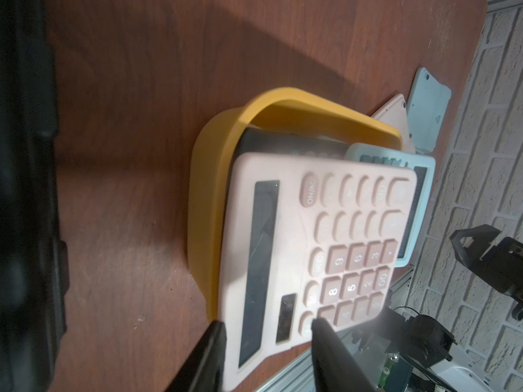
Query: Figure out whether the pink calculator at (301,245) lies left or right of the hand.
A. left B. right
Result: B.
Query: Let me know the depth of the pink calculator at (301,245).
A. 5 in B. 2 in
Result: A.
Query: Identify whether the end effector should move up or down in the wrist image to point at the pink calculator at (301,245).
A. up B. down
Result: A.
